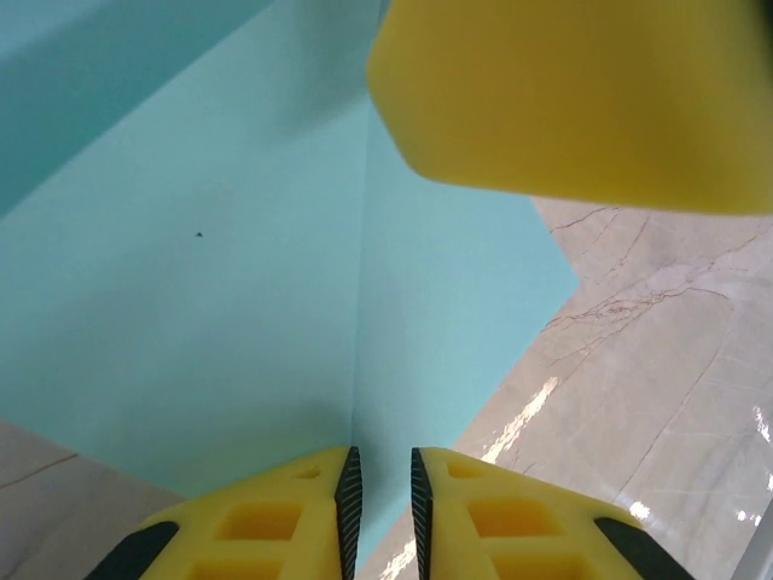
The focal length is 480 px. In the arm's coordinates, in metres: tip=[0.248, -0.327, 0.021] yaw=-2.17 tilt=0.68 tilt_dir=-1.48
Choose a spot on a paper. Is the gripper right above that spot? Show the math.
Paper: at (243, 303)
Spot straight below the gripper: (370, 462)
Error right in the picture ≈ -0.026 m
Error up in the picture ≈ 0.033 m
Picture right, in the arm's axes = (cos(yaw), sin(yaw)) = (cos(-2.17), sin(-2.17)) = (-0.564, -0.826)
Picture up, in the arm's axes = (-sin(yaw), cos(yaw)) = (0.826, -0.564)
Move = error right × picture right + error up × picture up = -0.026 × (-0.564, -0.826) + 0.033 × (0.826, -0.564) = (0.042, 0.003) m
Target = tip + move = (0.248, -0.327) + (0.042, 0.003) = (0.290, -0.324) m
Length of the move = √(0.042² + 0.003²) = 0.042 m
Lined up (within 0.02 m)? 0.042 ≥ 0.02, so no
